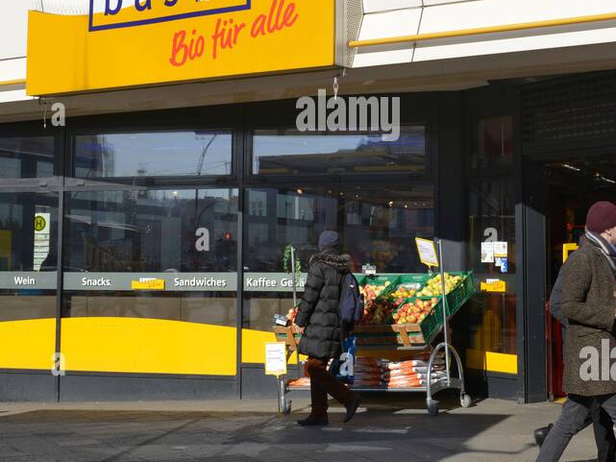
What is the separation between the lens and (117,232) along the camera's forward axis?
14.0m

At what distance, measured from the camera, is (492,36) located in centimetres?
1046

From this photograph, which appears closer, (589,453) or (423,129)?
(589,453)

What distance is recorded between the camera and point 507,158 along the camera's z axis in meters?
12.3

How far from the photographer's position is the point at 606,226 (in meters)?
7.12

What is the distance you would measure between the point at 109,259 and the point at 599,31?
22.7 ft

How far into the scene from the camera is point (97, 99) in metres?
13.4

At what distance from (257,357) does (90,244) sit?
2.68 m

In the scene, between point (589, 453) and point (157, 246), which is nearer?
point (589, 453)

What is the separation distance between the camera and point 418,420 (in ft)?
37.5

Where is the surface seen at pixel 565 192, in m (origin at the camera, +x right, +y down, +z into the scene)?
(2.95, -0.44, 12.66)

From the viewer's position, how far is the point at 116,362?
13935mm

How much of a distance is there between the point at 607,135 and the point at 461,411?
3279mm

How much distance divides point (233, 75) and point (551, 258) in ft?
13.2

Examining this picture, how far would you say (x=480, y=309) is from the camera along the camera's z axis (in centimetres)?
1262

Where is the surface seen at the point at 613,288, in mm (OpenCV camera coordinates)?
(1906, 359, 6922)

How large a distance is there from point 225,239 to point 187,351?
1.41 meters

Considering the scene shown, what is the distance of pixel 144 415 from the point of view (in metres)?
12.6

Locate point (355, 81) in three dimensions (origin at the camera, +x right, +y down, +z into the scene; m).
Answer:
(0.52, -1.65, 12.19)

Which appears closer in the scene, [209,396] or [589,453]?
[589,453]

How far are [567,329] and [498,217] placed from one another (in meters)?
5.31
